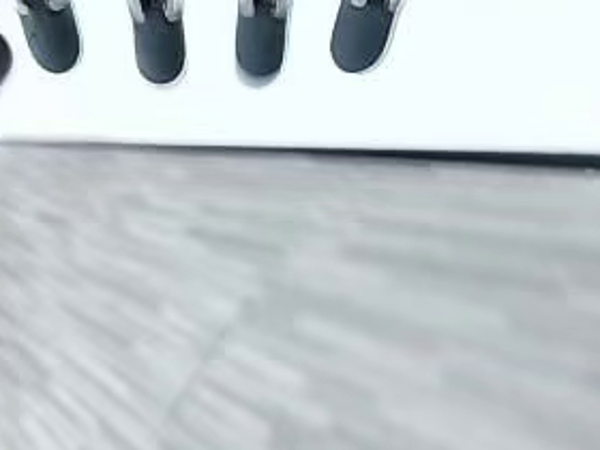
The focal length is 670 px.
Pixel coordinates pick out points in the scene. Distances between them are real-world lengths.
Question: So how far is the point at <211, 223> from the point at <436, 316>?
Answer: 688 mm

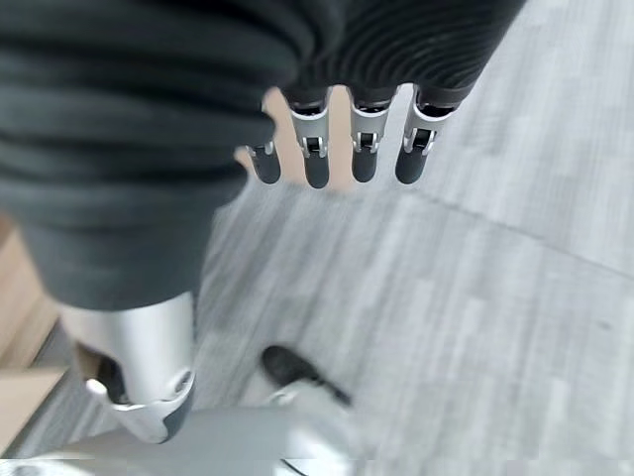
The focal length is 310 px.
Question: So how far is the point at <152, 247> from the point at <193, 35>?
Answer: 38 mm

